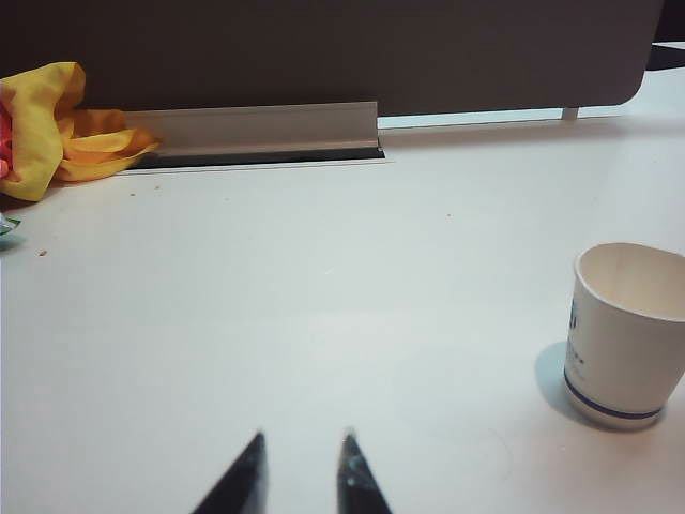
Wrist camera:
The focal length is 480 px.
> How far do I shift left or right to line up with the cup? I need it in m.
right 0.145 m
